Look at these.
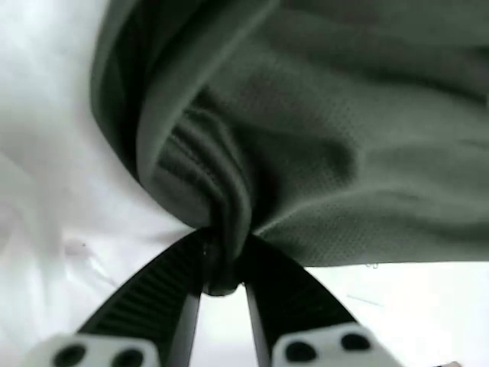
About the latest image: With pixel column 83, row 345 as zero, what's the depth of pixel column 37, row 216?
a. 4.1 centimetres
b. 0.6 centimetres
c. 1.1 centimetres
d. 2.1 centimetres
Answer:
a. 4.1 centimetres
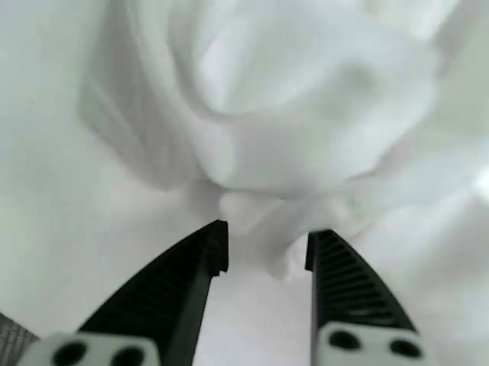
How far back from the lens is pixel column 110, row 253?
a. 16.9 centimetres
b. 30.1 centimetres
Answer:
a. 16.9 centimetres
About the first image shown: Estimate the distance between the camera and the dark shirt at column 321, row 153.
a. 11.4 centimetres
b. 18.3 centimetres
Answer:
a. 11.4 centimetres
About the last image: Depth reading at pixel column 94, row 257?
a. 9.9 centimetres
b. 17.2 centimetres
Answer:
b. 17.2 centimetres
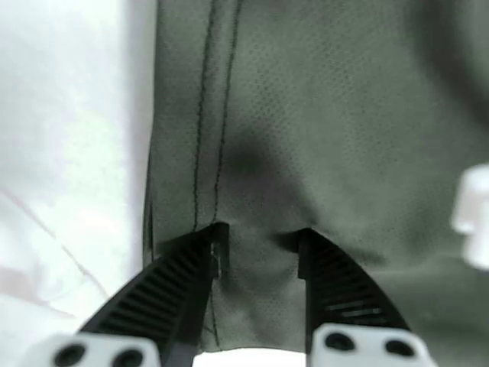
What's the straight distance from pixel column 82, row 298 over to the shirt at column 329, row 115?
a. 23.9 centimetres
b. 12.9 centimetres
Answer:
b. 12.9 centimetres
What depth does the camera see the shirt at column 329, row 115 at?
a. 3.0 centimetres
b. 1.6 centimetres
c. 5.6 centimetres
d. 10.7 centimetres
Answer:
d. 10.7 centimetres
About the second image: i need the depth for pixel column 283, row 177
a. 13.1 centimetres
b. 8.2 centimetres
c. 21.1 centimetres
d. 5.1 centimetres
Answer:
a. 13.1 centimetres
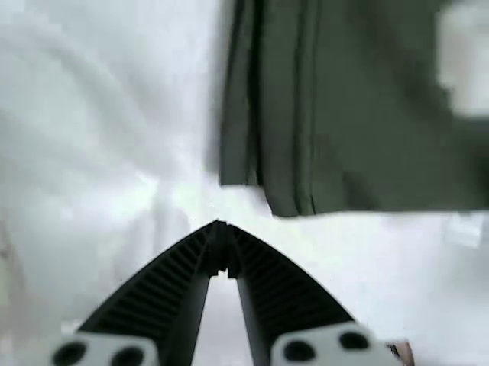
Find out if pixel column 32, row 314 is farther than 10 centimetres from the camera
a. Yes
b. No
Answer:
a. Yes
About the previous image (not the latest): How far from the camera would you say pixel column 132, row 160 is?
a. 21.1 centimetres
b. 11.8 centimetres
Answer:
b. 11.8 centimetres
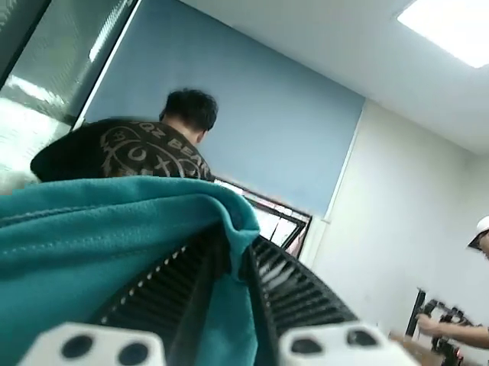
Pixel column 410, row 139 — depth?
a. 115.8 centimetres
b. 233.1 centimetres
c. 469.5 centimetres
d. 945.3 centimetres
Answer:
b. 233.1 centimetres
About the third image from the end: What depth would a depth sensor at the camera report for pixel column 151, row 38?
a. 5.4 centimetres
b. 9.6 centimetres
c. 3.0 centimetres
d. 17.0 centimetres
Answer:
b. 9.6 centimetres
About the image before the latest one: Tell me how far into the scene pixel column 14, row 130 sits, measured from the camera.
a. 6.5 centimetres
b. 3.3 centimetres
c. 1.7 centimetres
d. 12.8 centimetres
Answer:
d. 12.8 centimetres
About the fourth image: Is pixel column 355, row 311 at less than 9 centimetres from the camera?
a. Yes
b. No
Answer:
b. No
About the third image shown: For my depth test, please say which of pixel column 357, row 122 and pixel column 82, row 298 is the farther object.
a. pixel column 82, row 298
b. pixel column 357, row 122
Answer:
a. pixel column 82, row 298
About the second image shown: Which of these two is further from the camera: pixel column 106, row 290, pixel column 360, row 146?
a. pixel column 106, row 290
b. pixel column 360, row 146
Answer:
a. pixel column 106, row 290
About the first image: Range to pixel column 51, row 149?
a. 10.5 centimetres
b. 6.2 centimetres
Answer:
a. 10.5 centimetres
